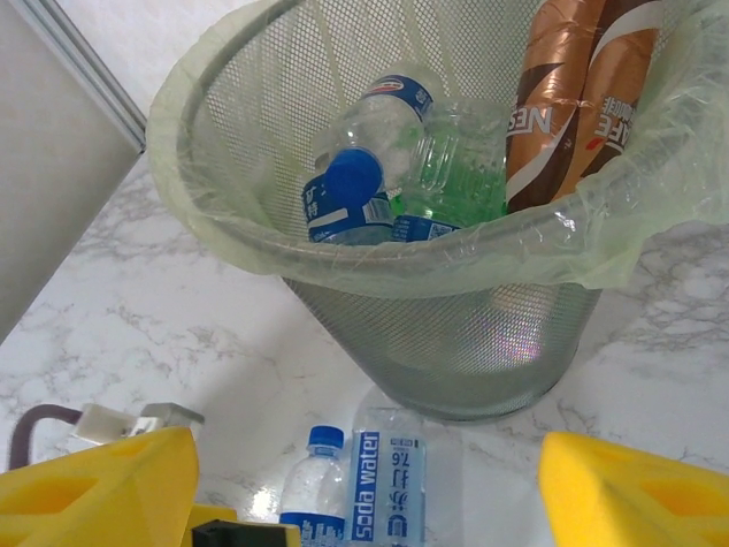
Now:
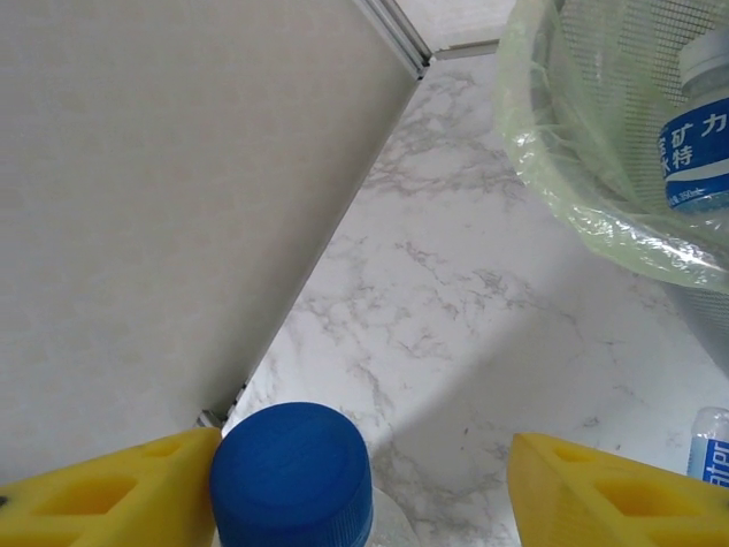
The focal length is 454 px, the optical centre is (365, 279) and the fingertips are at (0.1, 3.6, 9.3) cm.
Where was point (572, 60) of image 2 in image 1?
[220, 131]
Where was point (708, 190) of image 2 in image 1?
[329, 233]
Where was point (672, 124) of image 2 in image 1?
[306, 187]
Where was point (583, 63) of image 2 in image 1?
[231, 135]
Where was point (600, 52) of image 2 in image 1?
[246, 127]
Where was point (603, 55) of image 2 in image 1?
[248, 131]
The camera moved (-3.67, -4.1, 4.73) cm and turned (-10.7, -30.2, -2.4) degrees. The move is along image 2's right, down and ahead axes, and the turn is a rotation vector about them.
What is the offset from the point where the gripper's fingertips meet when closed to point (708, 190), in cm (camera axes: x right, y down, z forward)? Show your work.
In image 1: (329, 233)
Lens distortion: small
With the camera's turn undone = (329, 233) rotated by (10.7, 30.2, 2.4) degrees = (592, 136)
Disparity in x = 592 - 708 = -116 px
Pixels from centre = 592 - 365 = 227 px
Depth = (focal length * move right - pixels from centre * move ahead) / disparity = (454 * (-3.67) - 227 * 4.73) / (-116) = (-1666.18 - 1073.71) / (-116) = -2739.89 / (-116) = 23.6 cm
Right of the camera: about 18.1 cm
Down from the camera: about -4.7 cm
Offset = (right, down, depth) - fingertips = (18.1, -4.7, 23.6) - (0.1, 3.6, 9.3) = (18.0, -8.3, 14.3) cm
Would the fingertips close on that exact spot? no
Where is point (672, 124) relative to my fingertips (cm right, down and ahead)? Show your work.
In image 1: (306, 187)
Lens distortion: small
With the camera's turn undone = (306, 187) rotated by (10.7, 30.2, 2.4) degrees = (567, 83)
Disparity in x = 567 - 672 = -105 px
Pixels from centre = 567 - 365 = 202 px
Depth = (focal length * move right - pixels from centre * move ahead) / disparity = (454 * (-3.67) - 202 * 4.73) / (-105) = (-1666.18 - 955.46) / (-105) = -2621.64 / (-105) = 25.0 cm
Right of the camera: about 17.1 cm
Down from the camera: about -8.6 cm
Offset = (right, down, depth) - fingertips = (17.1, -8.6, 25.0) - (0.1, 3.6, 9.3) = (17.0, -12.2, 15.7) cm
Would the fingertips close on that exact spot? no
